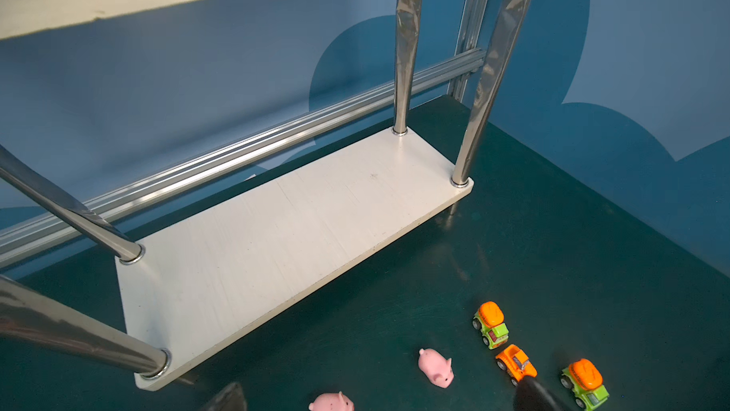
Aiming the tool tip at the pink pig at pixel (332, 409) without moving forward requires 1.9 in left and 8.1 in down.
In the gripper's forward direction, the gap from the tips to the pink pig at pixel (332, 409) measures 5.0 in.
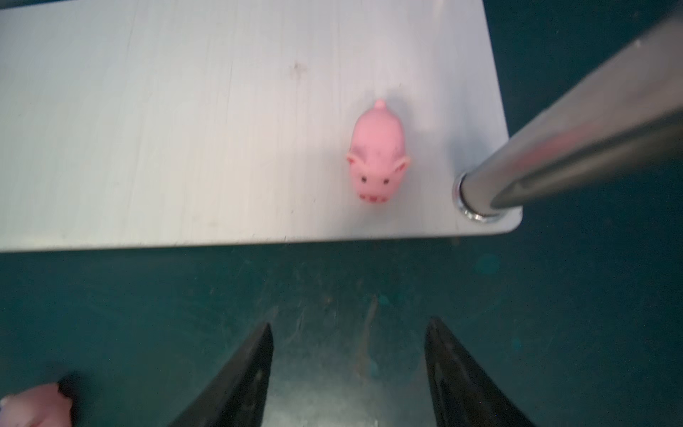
Aiming the tool tip at the chrome leg at pixel (555, 140) without moving forward requires 2.5 in right and 2.7 in up.
In the gripper's forward direction, the gap from the tips to the chrome leg at pixel (555, 140) measures 0.3 in.
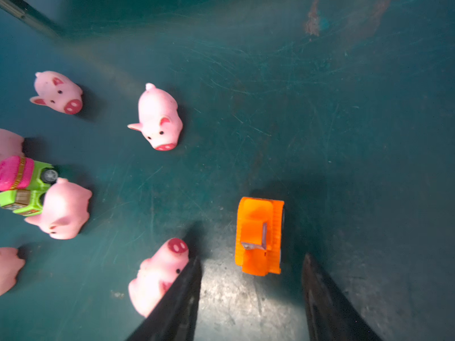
Aiming the tool tip at the orange vehicle at pixel (259, 236) without moving forward requires 0.3 in right and 0.1 in up.
In the gripper's forward direction, the gap from the tips to the orange vehicle at pixel (259, 236) measures 0.6 in.
